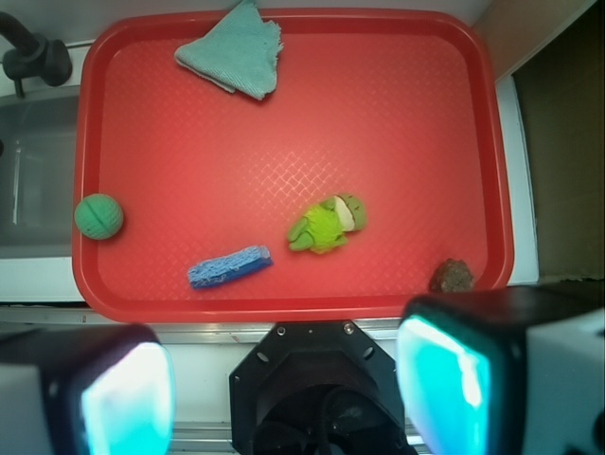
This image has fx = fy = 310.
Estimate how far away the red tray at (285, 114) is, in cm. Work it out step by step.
Physical size ~ 42.2 cm
Edge pixels: (75, 169), (504, 161)
Apparent size = sqrt((504 - 75)**2 + (169 - 161)**2) = 429 px
Depth = focal length * physical size / apparent size = 310 * 42.2 / 429 = 30.5 cm
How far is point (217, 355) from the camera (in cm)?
29.8
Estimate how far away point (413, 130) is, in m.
0.311
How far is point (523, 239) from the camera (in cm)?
30.5
